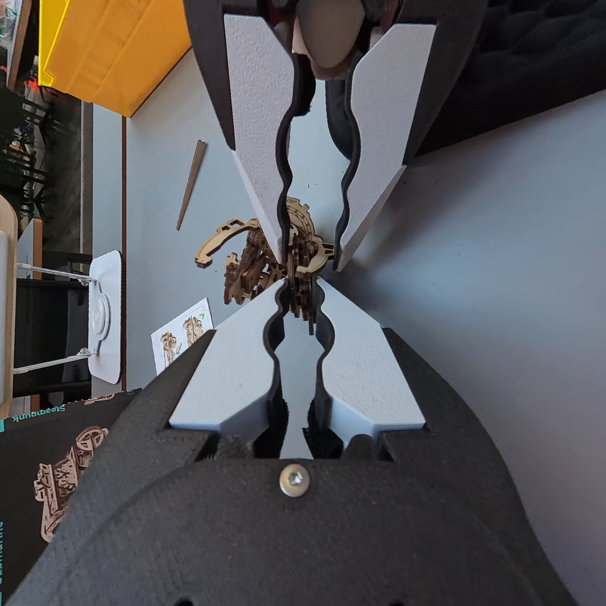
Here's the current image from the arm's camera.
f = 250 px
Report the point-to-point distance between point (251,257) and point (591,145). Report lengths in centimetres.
~17 centimetres

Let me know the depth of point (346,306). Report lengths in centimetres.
~11 centimetres

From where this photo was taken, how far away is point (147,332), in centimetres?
~36 centimetres

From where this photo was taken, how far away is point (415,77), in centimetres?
~9 centimetres

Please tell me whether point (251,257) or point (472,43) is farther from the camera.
point (251,257)

